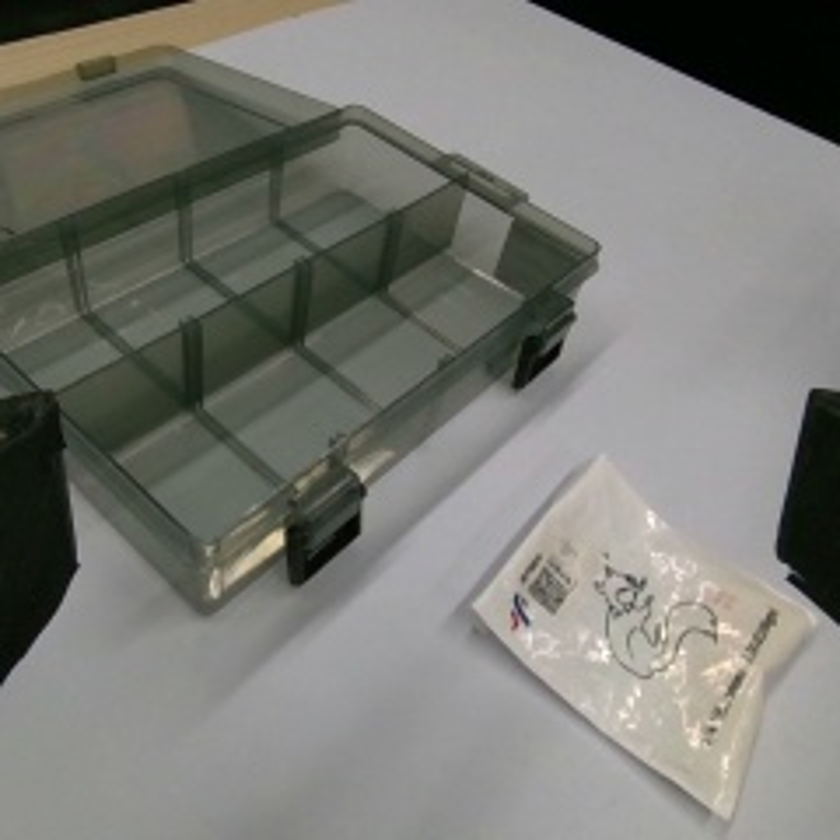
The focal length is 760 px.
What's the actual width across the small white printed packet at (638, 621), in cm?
8.2 cm
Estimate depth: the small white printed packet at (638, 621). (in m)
0.230 m
